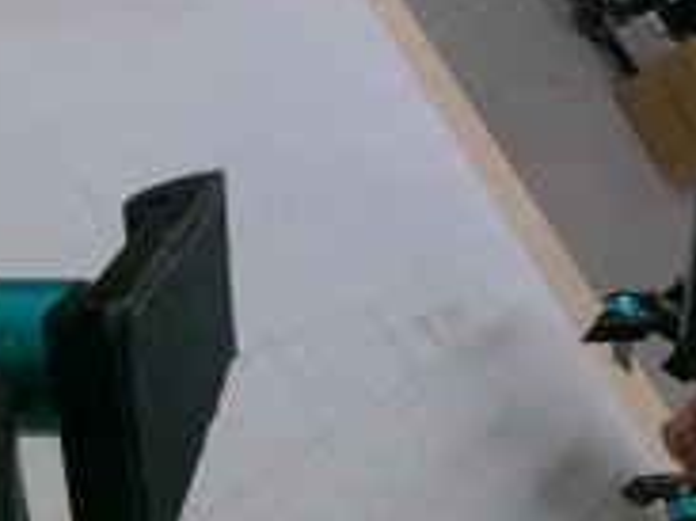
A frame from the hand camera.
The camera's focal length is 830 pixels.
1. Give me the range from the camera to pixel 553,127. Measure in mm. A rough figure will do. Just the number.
2444
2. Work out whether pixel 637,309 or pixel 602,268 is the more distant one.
pixel 602,268
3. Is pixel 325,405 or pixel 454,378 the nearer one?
pixel 325,405
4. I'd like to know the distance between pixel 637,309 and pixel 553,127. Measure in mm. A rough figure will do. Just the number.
2078
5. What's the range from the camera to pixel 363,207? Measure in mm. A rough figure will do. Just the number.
491
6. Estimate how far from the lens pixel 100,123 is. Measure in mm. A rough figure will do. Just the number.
382
